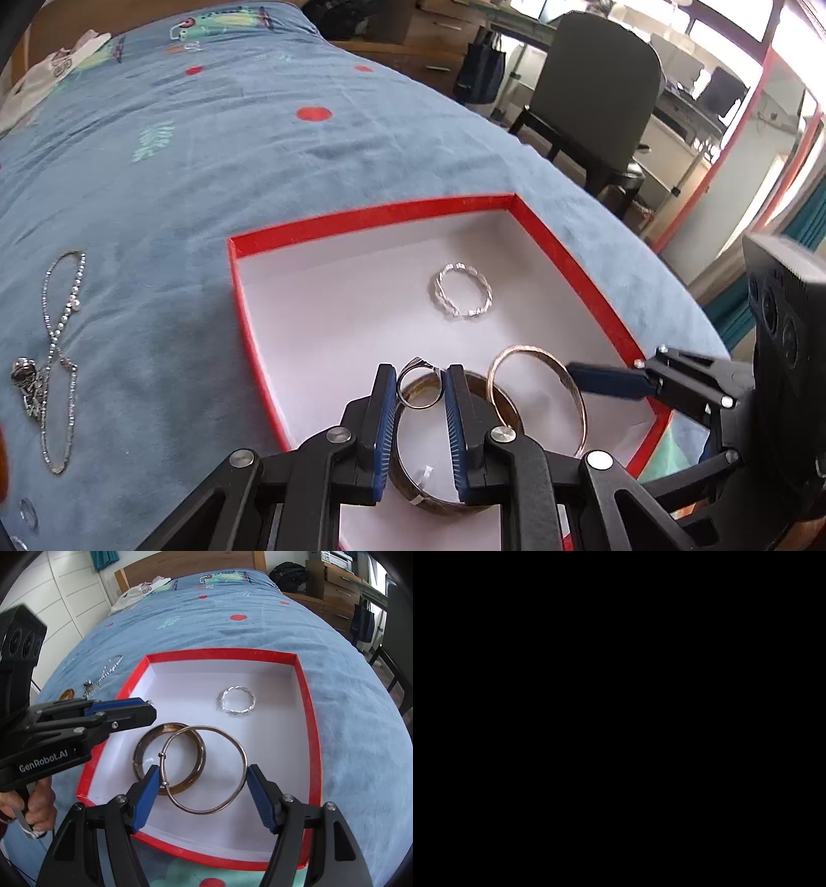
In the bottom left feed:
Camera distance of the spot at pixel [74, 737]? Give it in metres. It's roughly 0.061 metres from the lens.
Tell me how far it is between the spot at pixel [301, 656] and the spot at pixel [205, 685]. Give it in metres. Straight line: 0.161 metres.
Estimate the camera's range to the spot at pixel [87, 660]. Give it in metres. I'd estimate 0.384 metres.
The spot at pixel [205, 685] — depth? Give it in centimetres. Approximately 19.8 centimetres.
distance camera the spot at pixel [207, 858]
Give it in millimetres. 78 millimetres from the camera.
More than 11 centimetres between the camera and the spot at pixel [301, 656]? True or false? True
